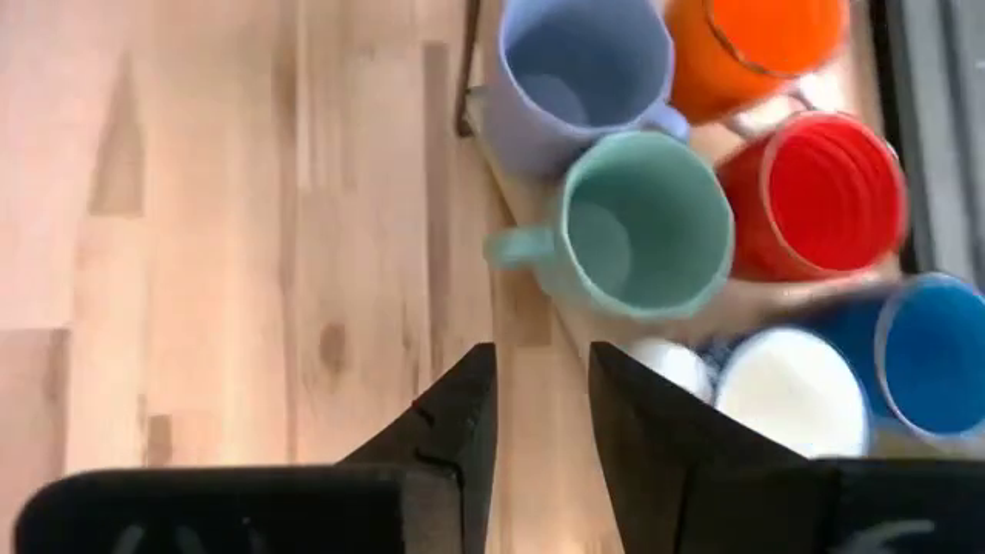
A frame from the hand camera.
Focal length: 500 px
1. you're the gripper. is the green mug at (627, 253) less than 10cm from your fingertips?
no
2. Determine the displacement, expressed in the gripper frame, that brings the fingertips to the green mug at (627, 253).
right 6.4cm, down 3.3cm, forward 18.5cm
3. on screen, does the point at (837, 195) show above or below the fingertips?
above
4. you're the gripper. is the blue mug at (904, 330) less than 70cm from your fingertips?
yes
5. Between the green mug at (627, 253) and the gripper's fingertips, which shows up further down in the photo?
the gripper's fingertips
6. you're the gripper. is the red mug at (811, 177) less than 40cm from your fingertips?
yes
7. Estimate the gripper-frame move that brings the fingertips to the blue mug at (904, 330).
right 21.7cm, down 6.9cm, forward 15.6cm
